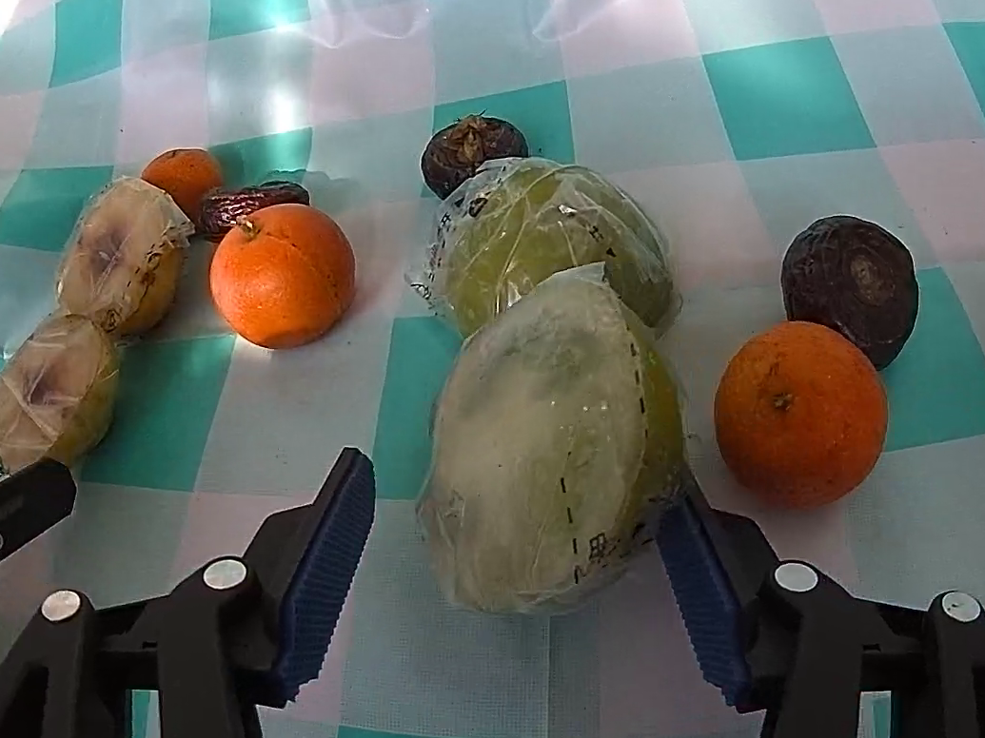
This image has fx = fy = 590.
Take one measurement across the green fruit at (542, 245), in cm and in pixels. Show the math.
Real span ~ 5.7 cm
Opposite edges: (439, 248), (663, 243)
Apparent span = sqrt((663 - 439)**2 + (248 - 243)**2) = 224 px
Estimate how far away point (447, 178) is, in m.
0.187
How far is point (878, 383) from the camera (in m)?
0.100
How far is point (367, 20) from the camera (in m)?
0.239
